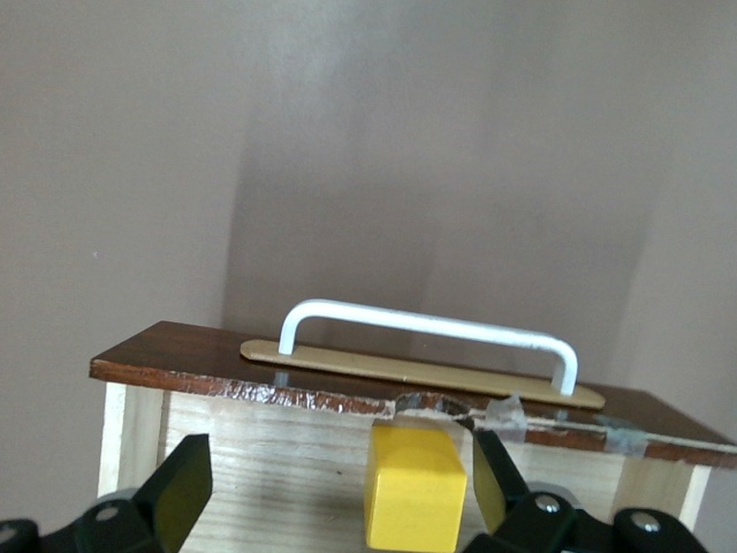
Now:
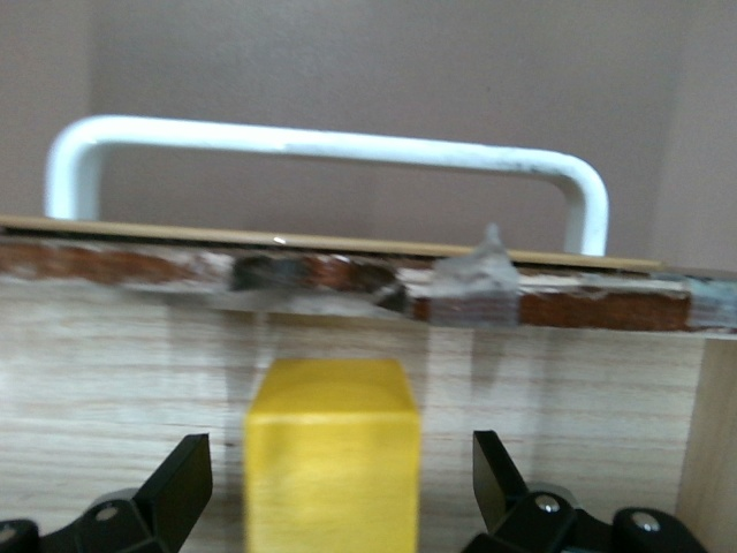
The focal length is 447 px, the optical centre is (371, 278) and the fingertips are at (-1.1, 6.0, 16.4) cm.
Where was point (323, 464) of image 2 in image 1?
[414, 496]
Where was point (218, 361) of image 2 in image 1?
[338, 423]
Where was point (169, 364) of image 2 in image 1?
[309, 422]
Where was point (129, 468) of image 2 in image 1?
[278, 481]
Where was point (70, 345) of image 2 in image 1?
[254, 406]
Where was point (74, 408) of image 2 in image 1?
[249, 443]
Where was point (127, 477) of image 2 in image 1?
[276, 487]
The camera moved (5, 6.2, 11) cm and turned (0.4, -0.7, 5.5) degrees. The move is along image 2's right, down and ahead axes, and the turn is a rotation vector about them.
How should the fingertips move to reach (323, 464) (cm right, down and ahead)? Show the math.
Match in image 1: (414, 496)
Lens distortion: small
With the camera's turn undone = (414, 496) rotated by (-0.4, 0.7, -5.5) degrees = (441, 495)
Shift in x = 441 − 323 = 118 px
Pixels from centre = 441 − 371 = 70 px
Depth = (focal length × move right − pixels from centre × move ahead) / shift = (447 × 5 − 70 × 11) / 118 = (2235 − 770) / 118 = 1465 / 118 = 12.4 cm
Right of the camera = (x − centre x) × depth / focal length = (323 − 371) × 12.4 / 447 = -1.3 cm
Down from the camera = (y − centre y) × depth / focal length = (464 − 278) × 12.4 / 447 = 5.2 cm
From the fingertips = (right, down, depth) − fingertips = (-1.3, 5.2, 12.4) − (-1.1, 6.0, 16.4) = (-0.2, -0.8, -4.0) cm
Between the fingers? maybe
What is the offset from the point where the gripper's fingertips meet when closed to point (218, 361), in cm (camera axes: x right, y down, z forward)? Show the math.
Match in image 1: (338, 423)
Lens distortion: small
With the camera's turn undone = (338, 423) rotated by (-0.4, 0.7, -5.5) degrees = (358, 429)
Shift in x = 358 − 218 = 140 px
Pixels from centre = 358 − 371 = -13 px
Depth = (focal length × move right − pixels from centre × move ahead) / shift = (447 × 5 − (-13) × 11) / 140 = (2235 − (-143)) / 140 = 2378 / 140 = 17.0 cm
Right of the camera = (x − centre x) × depth / focal length = (218 − 371) × 17.0 / 447 = -5.8 cm
Down from the camera = (y − centre y) × depth / focal length = (361 − 278) × 17.0 / 447 = 3.2 cm
From the fingertips = (right, down, depth) − fingertips = (-5.8, 3.2, 17.0) − (-1.1, 6.0, 16.4) = (-4.7, -2.8, 0.6) cm
Between the fingers? no
